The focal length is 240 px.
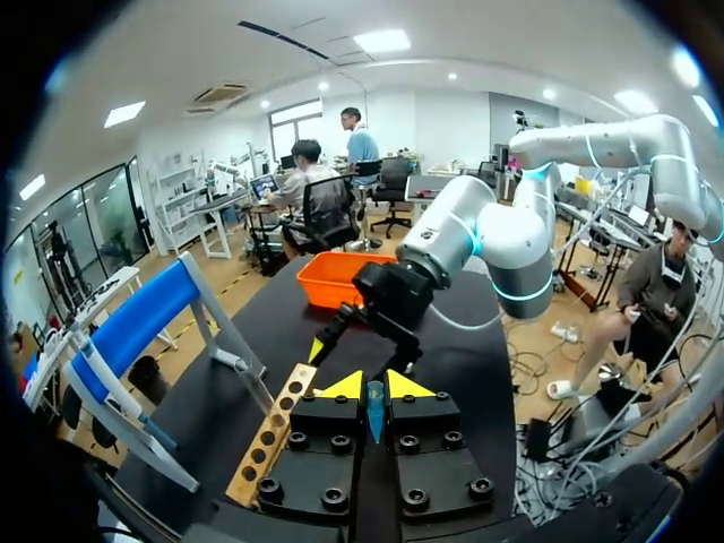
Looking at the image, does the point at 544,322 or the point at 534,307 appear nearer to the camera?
the point at 534,307

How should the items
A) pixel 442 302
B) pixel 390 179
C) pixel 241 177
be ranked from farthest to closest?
pixel 390 179, pixel 241 177, pixel 442 302

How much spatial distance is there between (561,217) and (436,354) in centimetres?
548.3

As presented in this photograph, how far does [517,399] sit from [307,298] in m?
1.229

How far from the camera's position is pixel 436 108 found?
149.54 inches

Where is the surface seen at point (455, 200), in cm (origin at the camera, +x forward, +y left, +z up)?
(33.4, -12.2, 12.4)

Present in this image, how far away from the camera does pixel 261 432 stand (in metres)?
0.247

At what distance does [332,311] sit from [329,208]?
1284 millimetres

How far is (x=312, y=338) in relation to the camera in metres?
0.518

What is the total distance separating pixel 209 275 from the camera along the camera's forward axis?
243.5 cm

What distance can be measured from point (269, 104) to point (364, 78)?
2279 millimetres

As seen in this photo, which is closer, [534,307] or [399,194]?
[534,307]

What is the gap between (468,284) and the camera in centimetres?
67.2

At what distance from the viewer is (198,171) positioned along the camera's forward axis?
3.403 meters

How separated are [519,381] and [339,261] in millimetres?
1253

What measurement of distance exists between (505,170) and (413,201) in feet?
11.762

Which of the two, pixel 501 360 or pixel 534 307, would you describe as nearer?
pixel 534 307

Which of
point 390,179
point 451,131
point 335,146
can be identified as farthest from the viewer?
point 335,146

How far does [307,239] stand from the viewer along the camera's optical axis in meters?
1.685

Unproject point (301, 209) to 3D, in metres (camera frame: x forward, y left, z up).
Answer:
(1.619, 0.522, 0.528)

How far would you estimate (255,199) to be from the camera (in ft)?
6.213

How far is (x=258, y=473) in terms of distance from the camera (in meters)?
0.196

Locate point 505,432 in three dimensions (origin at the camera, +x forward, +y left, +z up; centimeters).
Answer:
(29.8, -21.7, -24.8)
